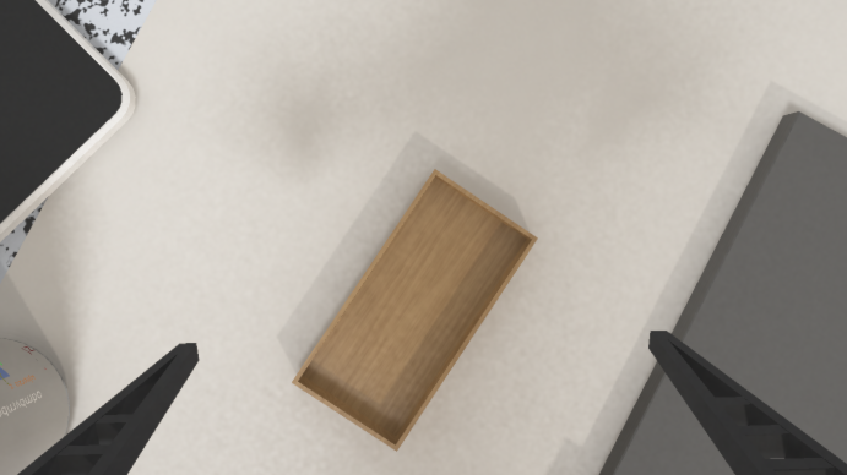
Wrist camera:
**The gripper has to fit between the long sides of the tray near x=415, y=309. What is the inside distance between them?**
0.04 metres.

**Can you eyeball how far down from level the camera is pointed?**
88°.

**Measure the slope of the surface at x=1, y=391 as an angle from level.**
90°.

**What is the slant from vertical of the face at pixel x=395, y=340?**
90°.

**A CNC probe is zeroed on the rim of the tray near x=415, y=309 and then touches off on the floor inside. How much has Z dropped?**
0.01 metres.

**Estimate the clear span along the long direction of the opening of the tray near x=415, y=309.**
0.09 metres.

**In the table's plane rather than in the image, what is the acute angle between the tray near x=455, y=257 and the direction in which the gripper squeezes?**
55°.

